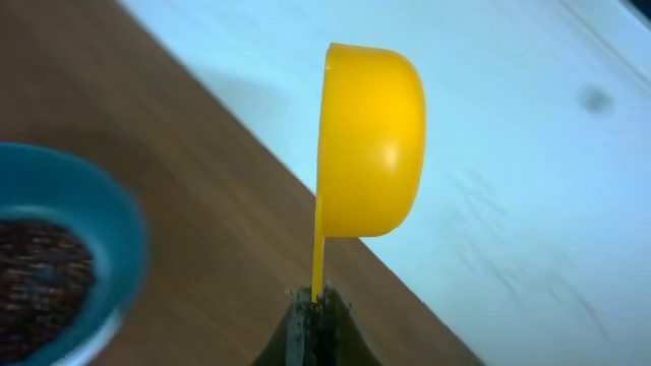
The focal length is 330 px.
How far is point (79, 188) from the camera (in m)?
0.271
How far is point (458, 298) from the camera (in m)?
0.480
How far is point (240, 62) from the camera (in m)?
0.467
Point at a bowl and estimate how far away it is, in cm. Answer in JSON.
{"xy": [57, 189], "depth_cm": 27.1}
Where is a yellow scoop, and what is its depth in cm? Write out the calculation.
Location: (371, 132)
Opposite edges: (317, 172), (419, 179)
Size in pixels = √((419 - 317)² + (179 - 172)²) = 102 px
Real size ≈ 3.1 cm
Distance from the camera = focal length × real size / size in pixels = 330 × 3.1 / 102 = 10.0 cm
